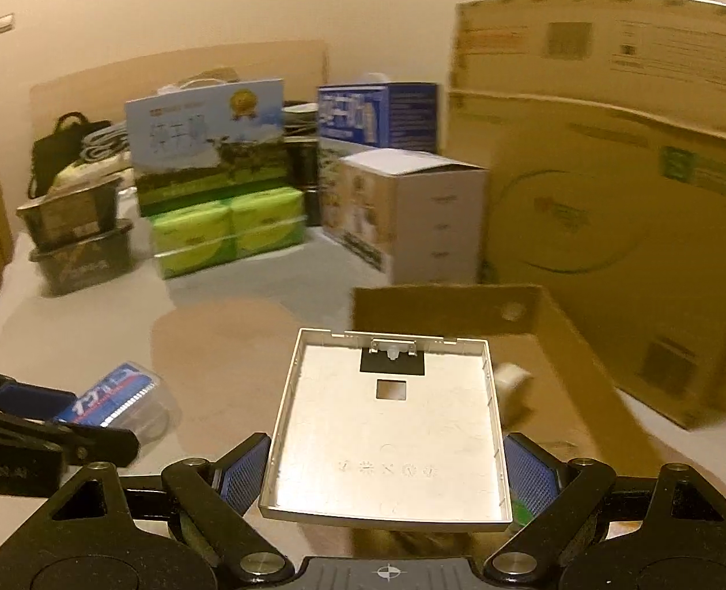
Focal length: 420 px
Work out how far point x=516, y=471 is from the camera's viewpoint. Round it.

11 cm

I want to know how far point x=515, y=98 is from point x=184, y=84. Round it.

146 cm

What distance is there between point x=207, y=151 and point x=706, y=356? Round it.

74 cm

